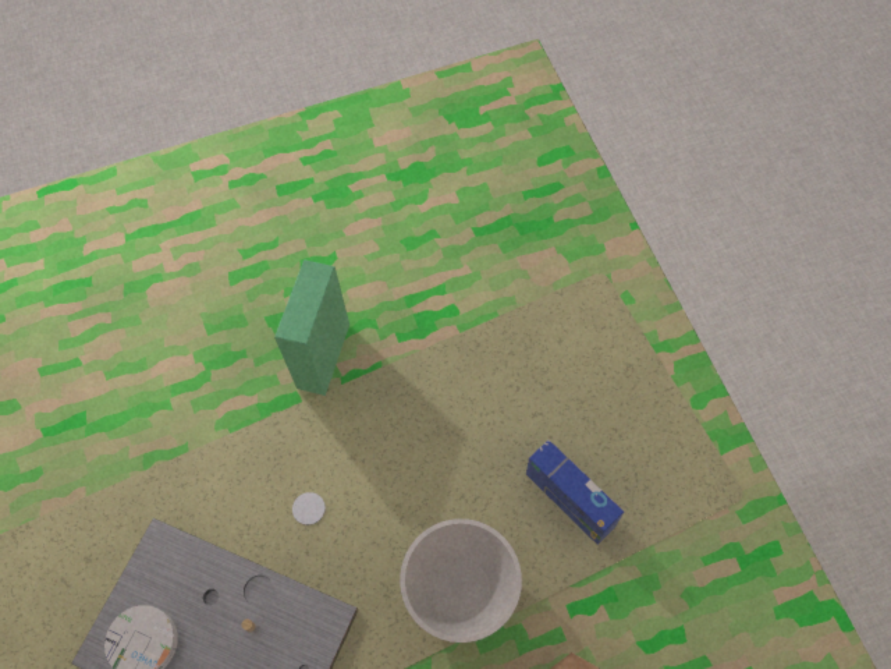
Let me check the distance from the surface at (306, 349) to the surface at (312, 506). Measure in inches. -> 5
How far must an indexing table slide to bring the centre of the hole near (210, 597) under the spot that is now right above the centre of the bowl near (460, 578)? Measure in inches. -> 7
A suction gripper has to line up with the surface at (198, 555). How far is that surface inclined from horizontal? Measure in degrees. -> 0
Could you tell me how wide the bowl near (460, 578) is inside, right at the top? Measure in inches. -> 3
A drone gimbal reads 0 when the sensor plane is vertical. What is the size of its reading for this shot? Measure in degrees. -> 64
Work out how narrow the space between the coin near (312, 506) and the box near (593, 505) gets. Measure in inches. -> 6
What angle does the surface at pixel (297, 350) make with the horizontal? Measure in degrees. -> 90
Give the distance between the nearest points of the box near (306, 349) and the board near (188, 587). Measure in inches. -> 5
